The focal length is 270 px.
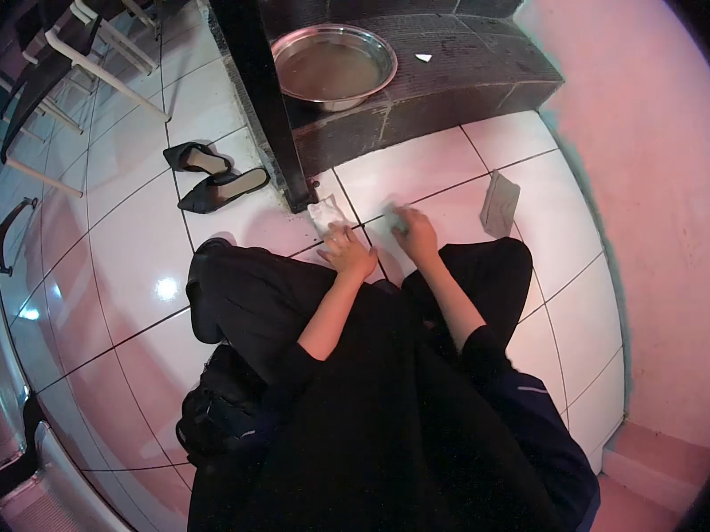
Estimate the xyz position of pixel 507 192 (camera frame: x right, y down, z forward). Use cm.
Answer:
(41.6, -20.1, 64.5)

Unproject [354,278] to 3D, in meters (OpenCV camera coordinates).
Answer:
(-0.001, 0.021, 0.485)

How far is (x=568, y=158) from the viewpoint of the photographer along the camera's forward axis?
2.240ft

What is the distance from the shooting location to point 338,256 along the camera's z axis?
547mm

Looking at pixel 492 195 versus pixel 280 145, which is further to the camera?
pixel 492 195

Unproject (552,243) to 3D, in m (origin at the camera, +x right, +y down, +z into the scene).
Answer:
(0.587, -0.070, 0.655)

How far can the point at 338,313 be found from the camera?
0.450 metres

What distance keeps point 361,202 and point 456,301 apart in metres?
0.321

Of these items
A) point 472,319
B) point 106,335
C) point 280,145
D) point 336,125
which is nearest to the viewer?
point 280,145

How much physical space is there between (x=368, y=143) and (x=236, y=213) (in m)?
0.355

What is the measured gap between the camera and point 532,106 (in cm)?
67.9

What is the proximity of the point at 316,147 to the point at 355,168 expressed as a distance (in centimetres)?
15.4

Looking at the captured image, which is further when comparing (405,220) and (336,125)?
(405,220)

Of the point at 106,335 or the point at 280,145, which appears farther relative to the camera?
the point at 106,335

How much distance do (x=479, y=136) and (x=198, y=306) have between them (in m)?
0.858

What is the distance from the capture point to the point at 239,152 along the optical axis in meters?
0.629

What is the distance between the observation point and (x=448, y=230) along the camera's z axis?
63.8cm

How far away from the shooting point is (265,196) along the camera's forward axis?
61.5 centimetres

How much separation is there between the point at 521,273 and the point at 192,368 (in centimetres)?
76.5

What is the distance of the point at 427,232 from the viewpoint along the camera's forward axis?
0.522 m

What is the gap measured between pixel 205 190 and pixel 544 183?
0.959 meters

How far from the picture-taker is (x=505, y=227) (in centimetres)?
64.6

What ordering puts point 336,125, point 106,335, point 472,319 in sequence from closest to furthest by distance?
point 472,319 → point 336,125 → point 106,335
